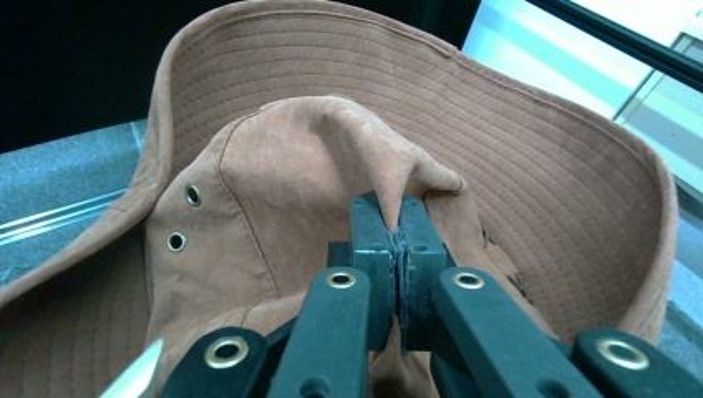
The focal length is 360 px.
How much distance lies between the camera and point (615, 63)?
115.8 cm

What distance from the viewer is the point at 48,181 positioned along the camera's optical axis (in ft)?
4.155

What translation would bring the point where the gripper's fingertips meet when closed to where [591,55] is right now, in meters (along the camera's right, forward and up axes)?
(0.799, 1.091, 0.488)

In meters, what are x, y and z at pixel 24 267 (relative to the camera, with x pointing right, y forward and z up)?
(-0.972, 1.064, -0.206)

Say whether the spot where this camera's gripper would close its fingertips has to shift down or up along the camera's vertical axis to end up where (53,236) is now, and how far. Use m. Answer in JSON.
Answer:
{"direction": "down", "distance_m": 0.114}

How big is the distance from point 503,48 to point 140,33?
1.304 m

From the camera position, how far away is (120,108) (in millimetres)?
1279

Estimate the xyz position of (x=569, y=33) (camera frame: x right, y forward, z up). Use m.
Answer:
(0.752, 1.229, 0.566)

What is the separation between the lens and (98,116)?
49.90 inches

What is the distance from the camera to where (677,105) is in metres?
1.091

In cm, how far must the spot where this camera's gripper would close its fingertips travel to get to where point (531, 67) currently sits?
152.6

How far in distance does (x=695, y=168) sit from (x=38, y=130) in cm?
213.1

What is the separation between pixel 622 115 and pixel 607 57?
203mm

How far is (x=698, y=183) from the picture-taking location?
1118mm

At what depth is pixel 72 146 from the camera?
1.380 meters

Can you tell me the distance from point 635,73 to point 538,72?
1.024ft

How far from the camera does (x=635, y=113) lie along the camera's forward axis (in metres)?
1.183

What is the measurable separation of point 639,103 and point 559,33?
1.149 ft

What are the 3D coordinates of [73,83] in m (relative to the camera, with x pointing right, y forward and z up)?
(-0.878, 1.133, 0.364)

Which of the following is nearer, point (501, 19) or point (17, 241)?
point (17, 241)

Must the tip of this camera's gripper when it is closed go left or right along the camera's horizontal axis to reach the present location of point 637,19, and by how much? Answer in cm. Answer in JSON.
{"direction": "right", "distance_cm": 86.6}

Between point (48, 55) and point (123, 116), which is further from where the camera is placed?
point (123, 116)

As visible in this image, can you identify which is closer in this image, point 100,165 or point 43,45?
point 43,45

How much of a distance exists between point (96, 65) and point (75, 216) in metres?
0.497

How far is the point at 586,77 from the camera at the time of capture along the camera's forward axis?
123.8 centimetres
